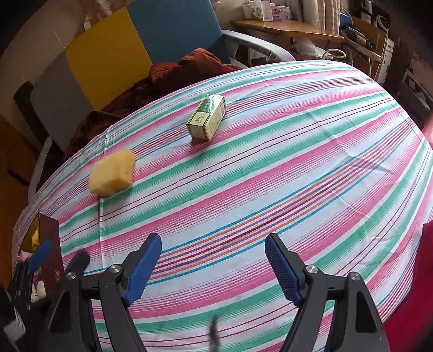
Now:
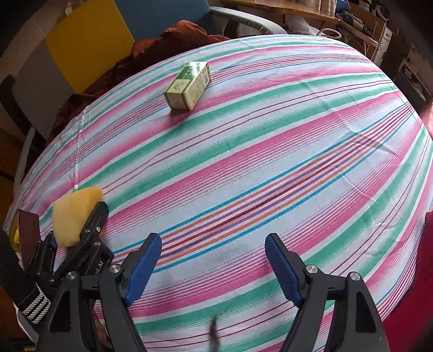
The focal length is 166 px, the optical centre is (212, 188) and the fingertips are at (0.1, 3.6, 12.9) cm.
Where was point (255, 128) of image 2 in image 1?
[264, 157]
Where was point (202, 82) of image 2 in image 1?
[219, 114]
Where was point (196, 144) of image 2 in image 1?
[215, 171]
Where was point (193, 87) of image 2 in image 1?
[212, 120]
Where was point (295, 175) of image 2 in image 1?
[297, 198]
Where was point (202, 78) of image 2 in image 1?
[219, 111]
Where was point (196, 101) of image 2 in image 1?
[214, 132]
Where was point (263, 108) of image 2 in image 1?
[272, 140]
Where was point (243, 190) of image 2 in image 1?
[253, 210]
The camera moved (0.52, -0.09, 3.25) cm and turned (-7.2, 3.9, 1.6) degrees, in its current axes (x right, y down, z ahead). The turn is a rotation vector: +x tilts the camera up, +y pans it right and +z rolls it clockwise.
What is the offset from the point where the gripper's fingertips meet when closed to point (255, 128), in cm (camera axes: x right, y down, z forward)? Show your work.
Match in image 1: (264, 157)
Lens distortion: small
Without the rotation = (264, 157) rotated by (7.2, -3.9, -1.6) degrees = (252, 134)
Parallax in y = 134 − 128 = 6 px, too small to triangulate
Depth by eye ≈ 16.6 cm
Right of the camera ≈ 4.5 cm
Down from the camera ≈ -6.5 cm
Offset = (right, down, depth) − fingertips = (4.5, -6.5, 16.6) − (0.1, 3.6, 12.9) = (4.4, -10.1, 3.7) cm
Between the fingers? no
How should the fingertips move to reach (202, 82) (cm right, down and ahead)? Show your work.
Match in image 1: (219, 114)
Lens distortion: too large to triangulate
Depth by eye ≈ 18.5 cm
Right of the camera ≈ -1.3 cm
Down from the camera ≈ -13.9 cm
Offset = (right, down, depth) − fingertips = (-1.3, -13.9, 18.5) − (0.1, 3.6, 12.9) = (-1.4, -17.5, 5.6) cm
Between the fingers? no
